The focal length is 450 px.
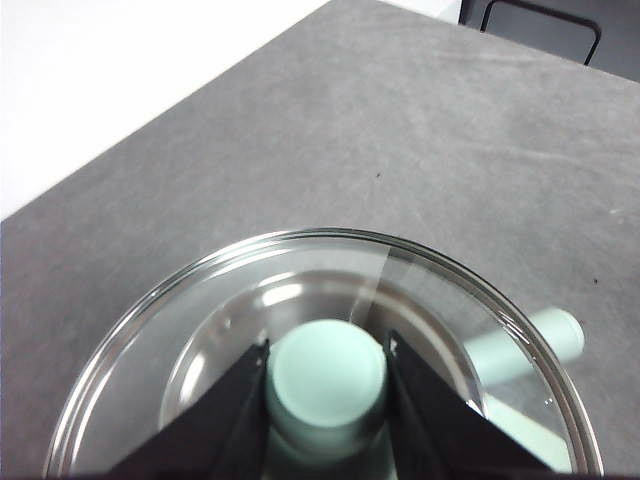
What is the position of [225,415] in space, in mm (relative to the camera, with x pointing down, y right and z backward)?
(32, -19, -83)

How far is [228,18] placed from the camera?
2.038ft

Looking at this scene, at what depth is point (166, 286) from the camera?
0.167 metres

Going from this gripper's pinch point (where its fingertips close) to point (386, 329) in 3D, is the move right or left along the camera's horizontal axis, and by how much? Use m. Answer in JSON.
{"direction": "right", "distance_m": 0.022}

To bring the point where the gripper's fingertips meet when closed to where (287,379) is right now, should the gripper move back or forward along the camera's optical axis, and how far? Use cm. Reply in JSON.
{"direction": "back", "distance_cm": 1.9}

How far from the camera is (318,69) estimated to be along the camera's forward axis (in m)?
0.656

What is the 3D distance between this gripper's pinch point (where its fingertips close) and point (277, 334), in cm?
5.5

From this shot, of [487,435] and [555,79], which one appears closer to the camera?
[487,435]

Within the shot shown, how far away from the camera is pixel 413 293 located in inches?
7.14

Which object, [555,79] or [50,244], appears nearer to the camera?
[50,244]

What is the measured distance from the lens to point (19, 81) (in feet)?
1.422

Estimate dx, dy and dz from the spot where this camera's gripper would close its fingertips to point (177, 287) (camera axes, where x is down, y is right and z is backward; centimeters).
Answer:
(-1.2, -5.7, -4.6)

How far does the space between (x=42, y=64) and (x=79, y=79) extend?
0.042 m

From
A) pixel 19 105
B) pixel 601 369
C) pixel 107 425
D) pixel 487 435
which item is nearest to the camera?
pixel 487 435

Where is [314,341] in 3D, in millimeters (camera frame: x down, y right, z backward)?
(25, -3, -112)

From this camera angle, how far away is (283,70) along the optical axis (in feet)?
2.141

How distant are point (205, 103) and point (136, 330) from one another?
1.636 ft

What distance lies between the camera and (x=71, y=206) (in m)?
0.486

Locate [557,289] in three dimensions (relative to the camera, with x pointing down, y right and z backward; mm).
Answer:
(46, 217, -432)

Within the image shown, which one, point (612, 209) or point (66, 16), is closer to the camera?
point (66, 16)

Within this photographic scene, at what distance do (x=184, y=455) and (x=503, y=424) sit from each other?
0.189m

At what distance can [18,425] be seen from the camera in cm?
34.7

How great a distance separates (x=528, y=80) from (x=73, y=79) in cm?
57.6

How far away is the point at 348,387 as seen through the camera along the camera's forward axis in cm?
10.4

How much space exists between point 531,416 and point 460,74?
1.953 ft

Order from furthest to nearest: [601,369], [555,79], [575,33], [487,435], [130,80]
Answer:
[575,33], [555,79], [130,80], [601,369], [487,435]

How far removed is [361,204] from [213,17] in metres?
0.331
